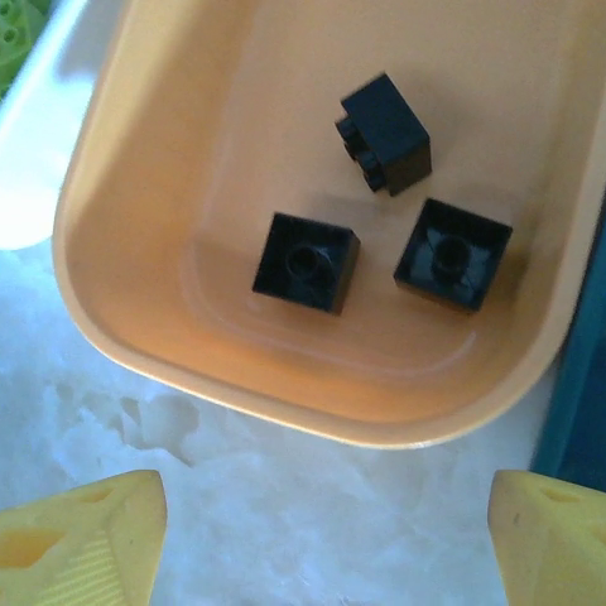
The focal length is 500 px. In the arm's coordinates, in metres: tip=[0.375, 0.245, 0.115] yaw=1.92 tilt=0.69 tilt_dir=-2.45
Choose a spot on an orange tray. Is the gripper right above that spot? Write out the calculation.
Orange tray: at (211, 135)
Going straight down, the gripper lands at: (397, 448)
Gap right in the picture ≈ -0.077 m
Gap up in the picture ≈ 0.134 m
Picture right, in the arm's axes = (cos(yaw), sin(yaw)) = (cos(1.92), sin(1.92)) = (-0.342, 0.940)
Picture up, in the arm's axes = (-sin(yaw), cos(yaw)) = (-0.940, -0.342)
Move = gap right * picture right + gap up * picture up = -0.077 * (-0.342, 0.940) + 0.134 * (-0.940, -0.342) = (-0.100, -0.118) m
Goal = tip + move = (0.375, 0.245) + (-0.100, -0.118) = (0.275, 0.127) m
Distance to move = sqrt((-0.100)^2 + (-0.118)^2) = 0.155 m
Lined up (within 0.02 m)? 0.155 >= 0.02, so no
